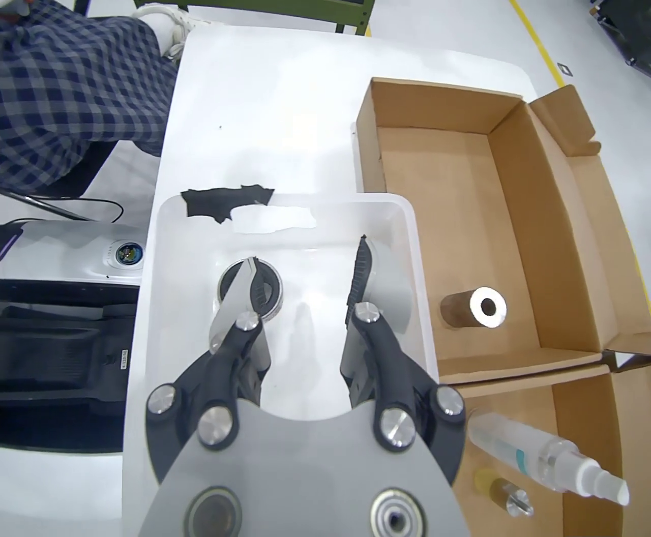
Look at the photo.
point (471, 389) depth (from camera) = 19.2 cm
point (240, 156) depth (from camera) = 30.0 cm
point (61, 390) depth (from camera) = 45.2 cm
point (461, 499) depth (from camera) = 22.2 cm
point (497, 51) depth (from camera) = 136.9 cm
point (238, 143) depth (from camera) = 30.4 cm
